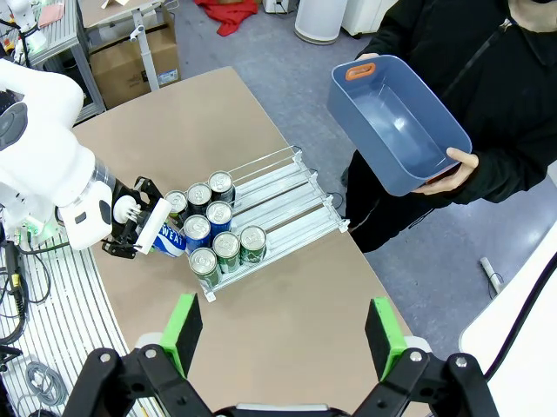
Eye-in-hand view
> The dispenser @ (287, 204) — depth?
[A] 155.0 centimetres [B] 110.0 centimetres [C] 218.6 centimetres [D] 78.0 centimetres
D
> farther from camera: the blue bin @ (396, 130) than pixel (533, 241)?
[A] Yes [B] No
B
> Is it pixel (106, 285) or pixel (111, 51) that's farther from the camera?
[A] pixel (106, 285) [B] pixel (111, 51)
B
> pixel (196, 99) or pixel (258, 32) nearer to camera
[A] pixel (258, 32) [B] pixel (196, 99)
B
